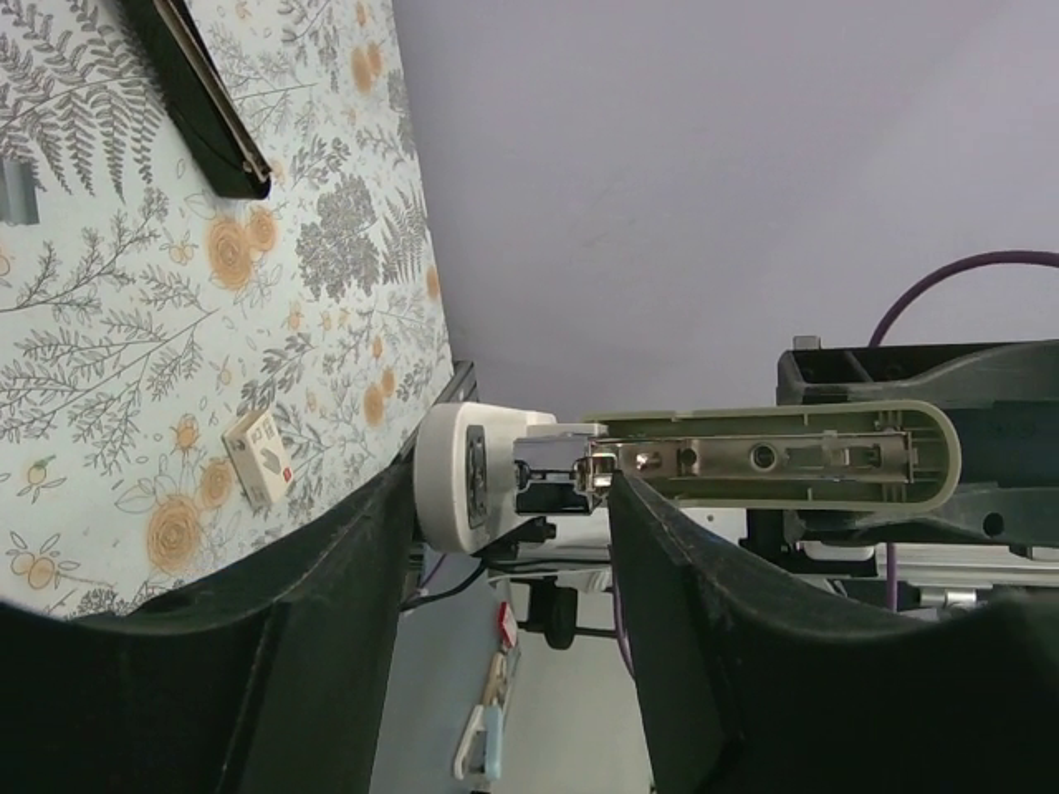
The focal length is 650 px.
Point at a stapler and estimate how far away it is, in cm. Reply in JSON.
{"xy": [199, 96], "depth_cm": 34.4}
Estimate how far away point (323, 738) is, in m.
0.079
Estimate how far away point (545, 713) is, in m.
2.487
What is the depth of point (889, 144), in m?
0.670
